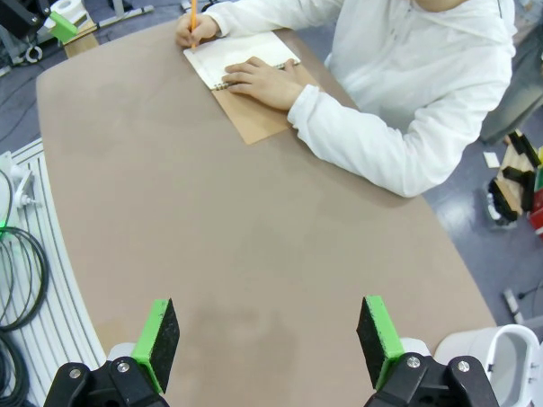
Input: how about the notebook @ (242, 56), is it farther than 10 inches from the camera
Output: Yes
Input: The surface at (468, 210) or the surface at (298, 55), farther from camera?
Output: surface at (468, 210)
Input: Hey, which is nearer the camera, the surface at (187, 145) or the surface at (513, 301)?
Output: surface at (187, 145)
